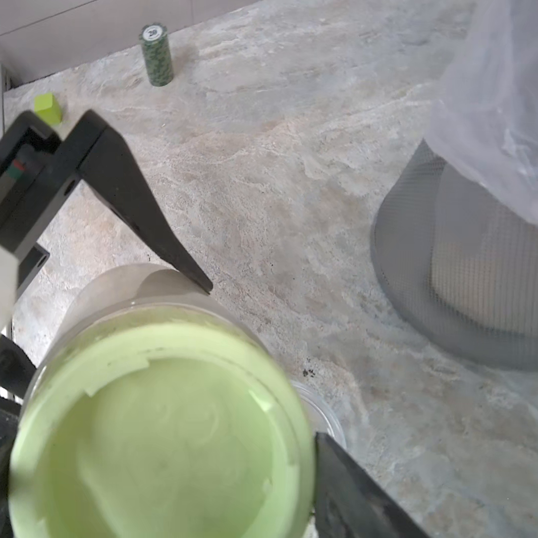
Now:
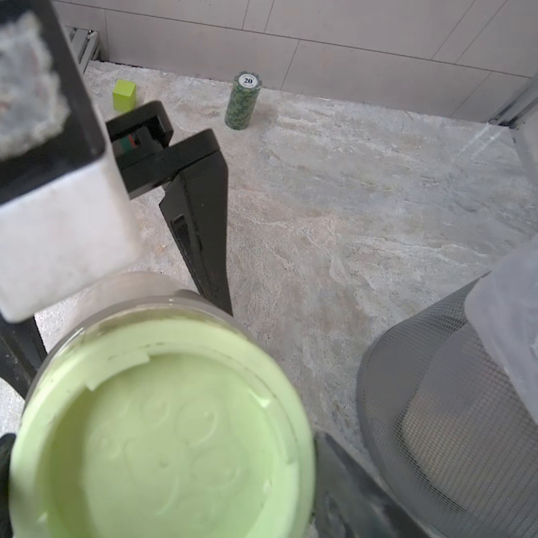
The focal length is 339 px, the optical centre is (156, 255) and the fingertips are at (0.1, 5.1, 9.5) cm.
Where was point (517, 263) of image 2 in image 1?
[460, 71]
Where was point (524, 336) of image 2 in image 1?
[491, 142]
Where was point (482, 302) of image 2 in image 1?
[438, 130]
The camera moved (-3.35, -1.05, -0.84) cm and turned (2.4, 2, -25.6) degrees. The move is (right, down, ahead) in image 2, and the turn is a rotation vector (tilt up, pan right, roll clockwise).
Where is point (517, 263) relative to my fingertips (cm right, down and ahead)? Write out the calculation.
In image 1: (460, 71)
Lens distortion: small, but non-square pixels can throw off triangulation
Depth by eye ≈ 19.3 cm
Right of the camera ≈ 20.6 cm
Down from the camera ≈ 0.3 cm
From the fingertips = (right, down, depth) - fingertips = (20.6, 0.3, 19.3) - (0.1, 5.1, 9.5) = (20.5, -4.8, 9.8) cm
Between the fingers? no
